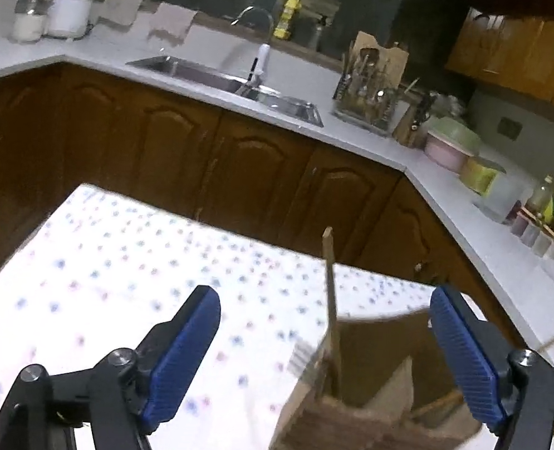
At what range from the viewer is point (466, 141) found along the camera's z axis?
144.8cm

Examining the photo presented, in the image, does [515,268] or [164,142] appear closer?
[515,268]

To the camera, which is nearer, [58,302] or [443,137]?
[58,302]

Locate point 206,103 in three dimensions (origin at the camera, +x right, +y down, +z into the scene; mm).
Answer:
(-254, -415, 1127)

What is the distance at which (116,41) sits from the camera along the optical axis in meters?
1.458

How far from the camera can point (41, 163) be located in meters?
1.179

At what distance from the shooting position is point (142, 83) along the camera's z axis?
3.566 ft

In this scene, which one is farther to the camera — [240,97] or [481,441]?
[240,97]

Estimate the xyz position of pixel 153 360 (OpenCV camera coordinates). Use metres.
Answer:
(-0.032, 0.034, 0.078)

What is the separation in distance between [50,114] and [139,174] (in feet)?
1.537

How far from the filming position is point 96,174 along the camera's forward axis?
1275 millimetres

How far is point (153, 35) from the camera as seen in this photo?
1461mm

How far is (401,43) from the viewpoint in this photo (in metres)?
1.588

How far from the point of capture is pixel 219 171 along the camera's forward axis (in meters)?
1.256

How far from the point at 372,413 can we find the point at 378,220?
1184 millimetres

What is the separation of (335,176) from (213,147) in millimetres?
461

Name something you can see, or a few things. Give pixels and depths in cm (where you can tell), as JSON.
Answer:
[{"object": "white counter", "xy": [59, 53], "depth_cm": 100.5}, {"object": "sink", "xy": [226, 83]}]

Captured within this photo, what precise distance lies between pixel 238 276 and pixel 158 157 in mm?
905
